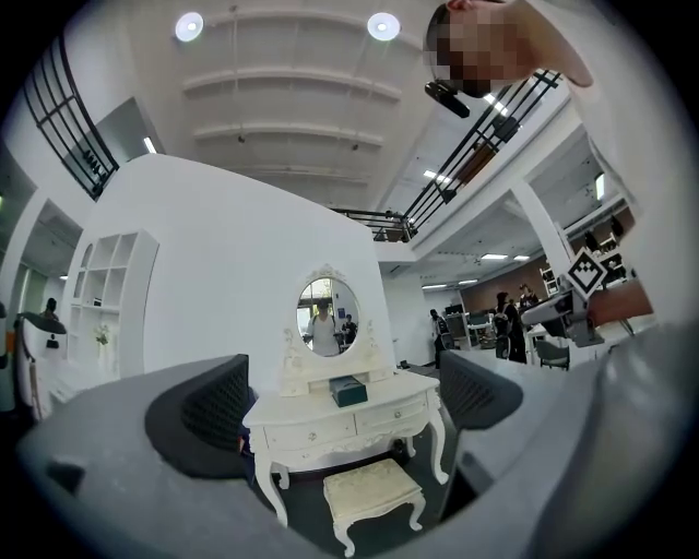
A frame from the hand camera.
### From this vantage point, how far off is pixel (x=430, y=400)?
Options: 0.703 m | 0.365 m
0.703 m

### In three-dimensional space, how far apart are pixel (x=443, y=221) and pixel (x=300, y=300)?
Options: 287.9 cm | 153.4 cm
287.9 cm

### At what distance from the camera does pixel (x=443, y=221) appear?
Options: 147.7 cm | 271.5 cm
271.5 cm

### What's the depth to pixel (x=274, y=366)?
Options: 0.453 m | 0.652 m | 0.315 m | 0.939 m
0.939 m

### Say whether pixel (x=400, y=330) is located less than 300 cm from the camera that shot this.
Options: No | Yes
No

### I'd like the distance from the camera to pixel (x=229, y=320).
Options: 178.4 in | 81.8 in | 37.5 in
37.5 in

